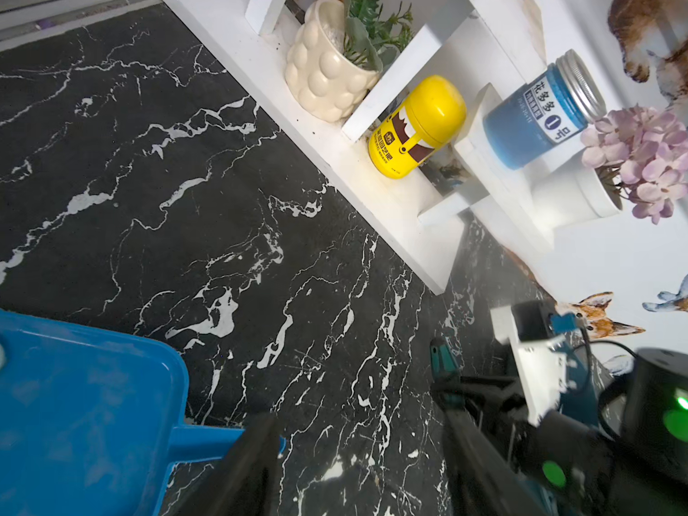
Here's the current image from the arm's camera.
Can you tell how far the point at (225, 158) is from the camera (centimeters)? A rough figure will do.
It's about 31 centimeters away.
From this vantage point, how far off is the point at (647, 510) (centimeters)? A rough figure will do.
I'd say 19 centimeters.
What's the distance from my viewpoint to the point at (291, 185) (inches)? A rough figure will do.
14 inches, roughly.
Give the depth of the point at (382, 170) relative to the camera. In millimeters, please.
It's about 410 millimeters away.
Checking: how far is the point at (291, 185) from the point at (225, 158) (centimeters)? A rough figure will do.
Roughly 7 centimeters.
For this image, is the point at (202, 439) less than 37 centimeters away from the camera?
yes
